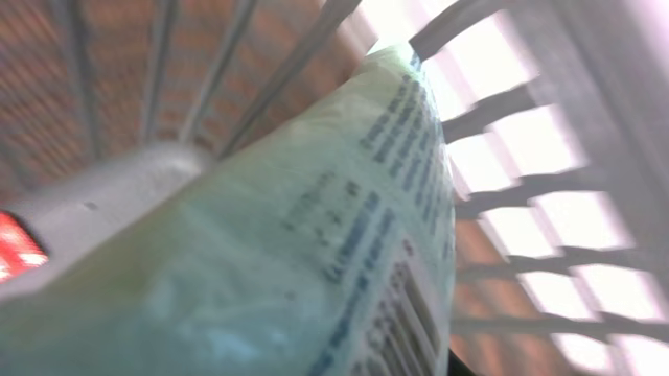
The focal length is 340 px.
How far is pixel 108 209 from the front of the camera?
205mm

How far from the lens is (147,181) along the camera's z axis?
0.733 feet

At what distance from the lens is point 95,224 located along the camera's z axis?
0.655 feet
